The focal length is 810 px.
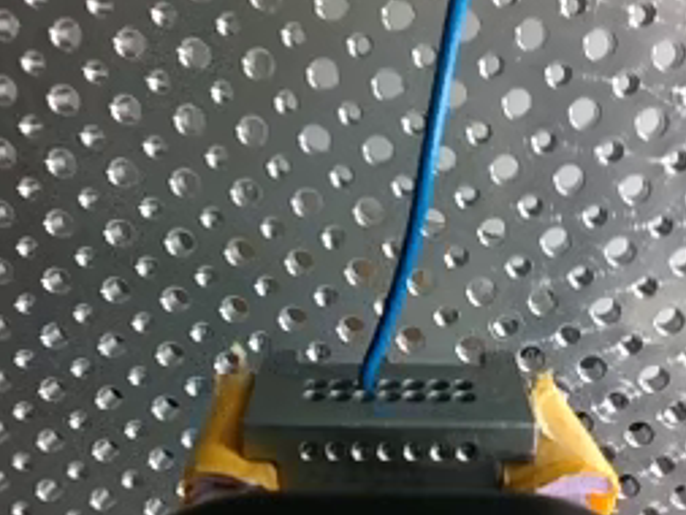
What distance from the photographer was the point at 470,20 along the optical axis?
0.797ft

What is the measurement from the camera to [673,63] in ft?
0.787

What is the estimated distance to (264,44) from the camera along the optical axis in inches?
9.93

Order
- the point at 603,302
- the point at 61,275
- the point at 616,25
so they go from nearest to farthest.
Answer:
the point at 616,25 < the point at 603,302 < the point at 61,275

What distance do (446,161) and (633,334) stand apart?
0.273ft

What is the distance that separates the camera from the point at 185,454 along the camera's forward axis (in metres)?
0.289

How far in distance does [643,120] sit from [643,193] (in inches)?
0.88

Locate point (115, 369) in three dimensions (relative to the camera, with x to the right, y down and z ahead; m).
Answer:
(-0.079, 0.039, 0.285)

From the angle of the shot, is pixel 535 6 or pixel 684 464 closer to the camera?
pixel 535 6

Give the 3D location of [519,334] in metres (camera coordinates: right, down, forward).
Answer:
(0.058, 0.025, 0.265)

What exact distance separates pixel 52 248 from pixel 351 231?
0.328 ft

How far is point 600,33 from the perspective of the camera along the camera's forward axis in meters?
0.240

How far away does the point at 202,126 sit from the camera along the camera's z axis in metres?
0.261

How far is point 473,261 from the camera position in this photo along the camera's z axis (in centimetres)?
26.0

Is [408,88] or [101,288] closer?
[408,88]

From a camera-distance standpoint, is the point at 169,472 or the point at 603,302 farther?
the point at 169,472

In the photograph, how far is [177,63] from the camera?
0.842ft

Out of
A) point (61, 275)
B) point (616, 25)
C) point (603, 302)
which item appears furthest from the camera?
point (61, 275)

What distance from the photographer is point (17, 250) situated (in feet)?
0.913

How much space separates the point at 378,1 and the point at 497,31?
0.036 m

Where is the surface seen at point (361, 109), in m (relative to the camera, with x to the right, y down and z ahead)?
(0.006, -0.045, 0.253)

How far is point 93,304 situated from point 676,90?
19.8 centimetres

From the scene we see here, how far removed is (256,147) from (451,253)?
0.071 meters
